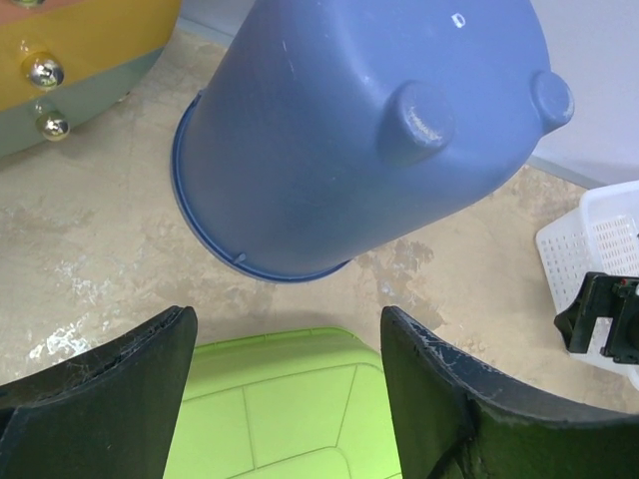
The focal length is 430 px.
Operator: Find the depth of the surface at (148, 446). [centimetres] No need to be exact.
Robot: 10 cm
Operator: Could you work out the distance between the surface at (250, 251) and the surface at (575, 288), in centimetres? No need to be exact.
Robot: 48 cm
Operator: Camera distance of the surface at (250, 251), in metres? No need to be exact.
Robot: 0.40 m
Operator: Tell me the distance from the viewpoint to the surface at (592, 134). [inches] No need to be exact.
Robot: 25 in
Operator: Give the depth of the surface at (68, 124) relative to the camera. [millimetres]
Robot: 352 mm
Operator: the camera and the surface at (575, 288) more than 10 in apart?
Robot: yes
